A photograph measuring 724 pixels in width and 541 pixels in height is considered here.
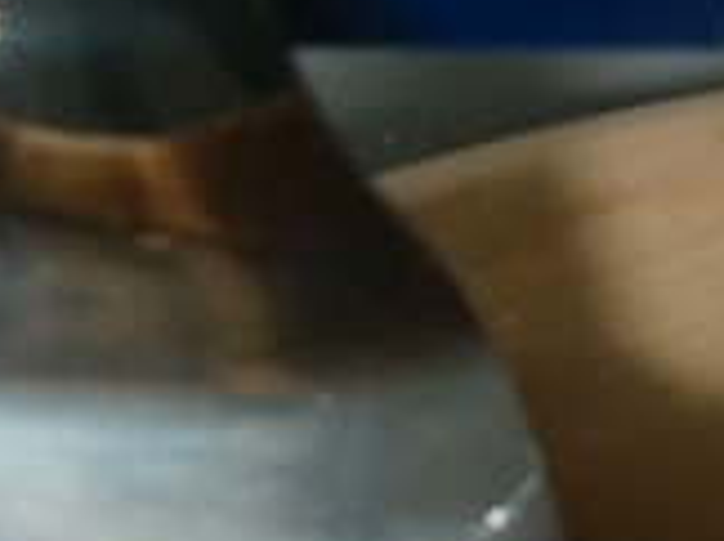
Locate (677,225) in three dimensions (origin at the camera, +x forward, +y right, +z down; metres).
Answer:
(0.095, 0.022, -0.003)

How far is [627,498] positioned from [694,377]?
1.0 centimetres

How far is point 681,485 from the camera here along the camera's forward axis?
0.324 feet

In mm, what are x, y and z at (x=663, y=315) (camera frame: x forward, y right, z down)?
(96, 21, 3)

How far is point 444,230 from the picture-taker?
9.5 cm

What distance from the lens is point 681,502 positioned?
0.099 metres

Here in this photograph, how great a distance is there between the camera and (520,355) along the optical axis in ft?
0.316

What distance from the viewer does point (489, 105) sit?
10.8 cm

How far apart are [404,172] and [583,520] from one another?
2.9 cm

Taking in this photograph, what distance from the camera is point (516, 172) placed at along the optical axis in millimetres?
95

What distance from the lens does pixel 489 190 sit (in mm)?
95

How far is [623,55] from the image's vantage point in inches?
4.25

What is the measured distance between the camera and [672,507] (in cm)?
9.9

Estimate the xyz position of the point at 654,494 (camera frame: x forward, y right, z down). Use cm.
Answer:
(9.9, 2.1, 1.6)
